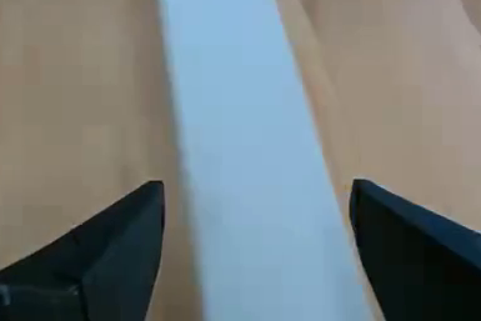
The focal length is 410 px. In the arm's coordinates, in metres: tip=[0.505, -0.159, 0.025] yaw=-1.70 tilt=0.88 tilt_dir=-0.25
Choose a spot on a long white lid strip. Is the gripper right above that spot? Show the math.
Long white lid strip: at (285, 302)
Going straight down, the gripper lands at: (239, 234)
Offset right in the image ≈ 0.015 m
Offset up in the image ≈ -0.022 m
Image right, in the arm's axes = (cos(yaw), sin(yaw)) = (cos(-1.70), sin(-1.70)) = (-0.129, -0.992)
Image up, in the arm's axes = (-sin(yaw), cos(yaw)) = (0.992, -0.129)
Move = offset right · image right + offset up · image up = 0.015 · (-0.129, -0.992) + (-0.022) · (0.992, -0.129) = (-0.024, -0.012) m
New position = tip + move = (0.505, -0.159) + (-0.024, -0.012) = (0.481, -0.171) m
Length of the move = √((-0.024)² + (-0.012)²) = 0.027 m
Lined up (within 0.02 m)? 0.027 ≥ 0.02, so no
